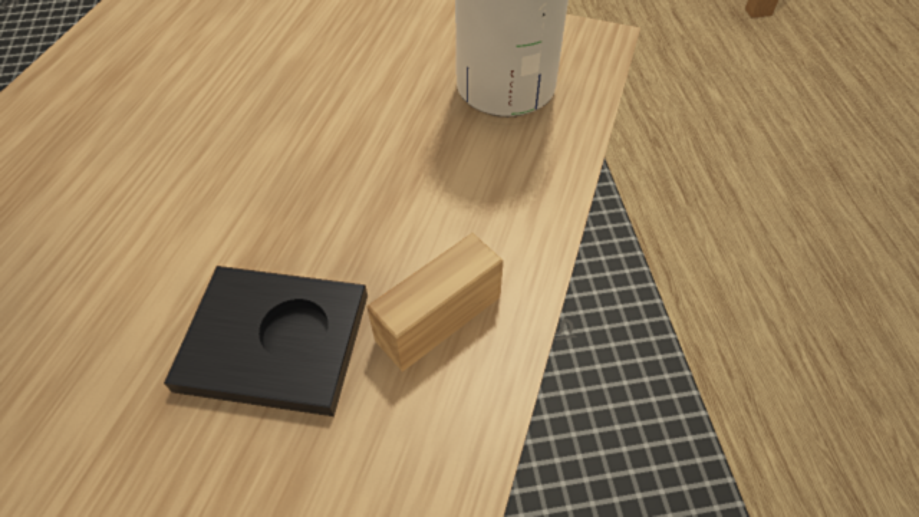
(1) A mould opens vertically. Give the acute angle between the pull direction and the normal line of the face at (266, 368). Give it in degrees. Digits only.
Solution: 0
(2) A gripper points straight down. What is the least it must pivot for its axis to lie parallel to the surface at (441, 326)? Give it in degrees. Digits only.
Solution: 0
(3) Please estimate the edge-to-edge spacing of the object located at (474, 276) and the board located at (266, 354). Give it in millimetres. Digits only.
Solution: 8
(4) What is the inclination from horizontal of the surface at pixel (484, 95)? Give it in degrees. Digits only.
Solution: 90
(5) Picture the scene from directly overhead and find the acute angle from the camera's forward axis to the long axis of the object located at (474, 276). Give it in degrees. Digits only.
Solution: 50
